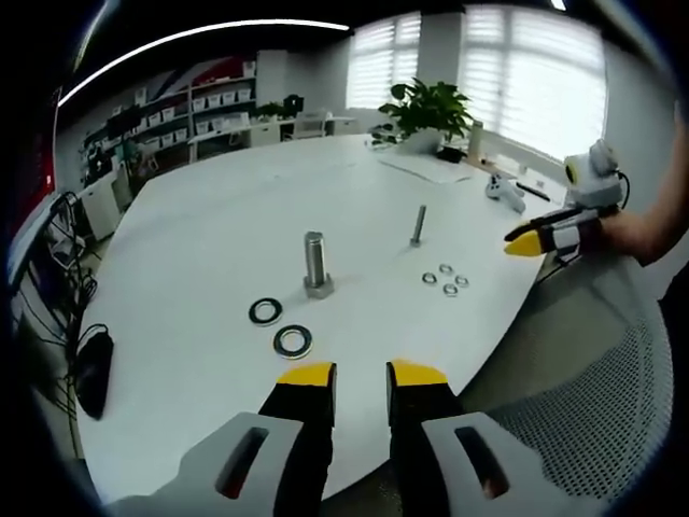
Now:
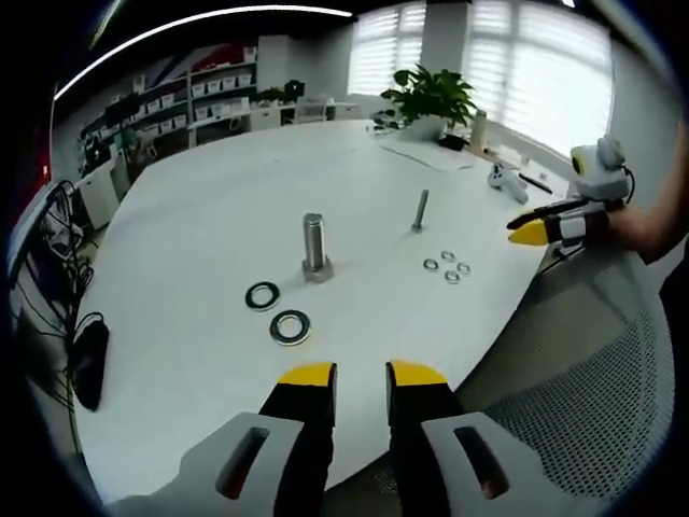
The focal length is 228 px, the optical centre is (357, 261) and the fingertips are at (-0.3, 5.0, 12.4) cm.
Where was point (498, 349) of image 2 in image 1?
[497, 360]
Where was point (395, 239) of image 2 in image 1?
[394, 254]
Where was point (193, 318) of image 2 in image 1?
[196, 332]
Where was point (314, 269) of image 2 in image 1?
[316, 286]
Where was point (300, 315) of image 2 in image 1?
[302, 329]
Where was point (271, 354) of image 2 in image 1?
[274, 367]
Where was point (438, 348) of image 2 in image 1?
[437, 358]
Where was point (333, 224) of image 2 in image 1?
[332, 240]
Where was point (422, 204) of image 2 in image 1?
[420, 218]
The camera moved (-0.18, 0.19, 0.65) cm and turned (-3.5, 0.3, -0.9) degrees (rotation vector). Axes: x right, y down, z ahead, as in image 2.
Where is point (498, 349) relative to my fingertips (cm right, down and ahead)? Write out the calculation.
In image 1: (497, 360)
Lens distortion: too large to triangulate
Depth ≈ 18.2 cm
Right of the camera ≈ 14.0 cm
Down from the camera ≈ 8.7 cm
Offset = (right, down, depth) - fingertips = (14.0, 8.7, 18.2) - (-0.3, 5.0, 12.4) = (14.3, 3.7, 5.8) cm
Between the fingers? no
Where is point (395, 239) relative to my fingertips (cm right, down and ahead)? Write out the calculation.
In image 1: (394, 254)
Lens distortion: small
Without the rotation = (394, 254) rotated by (3.5, -0.3, 0.9) degrees = (393, 241)
Shift in x = 393 - 395 = -2 px, too small to triangulate
Depth ≈ 29.7 cm
Right of the camera ≈ 5.1 cm
Down from the camera ≈ -2.9 cm
Offset = (right, down, depth) - fingertips = (5.1, -2.9, 29.7) - (-0.3, 5.0, 12.4) = (5.4, -7.9, 17.3) cm
Between the fingers? no
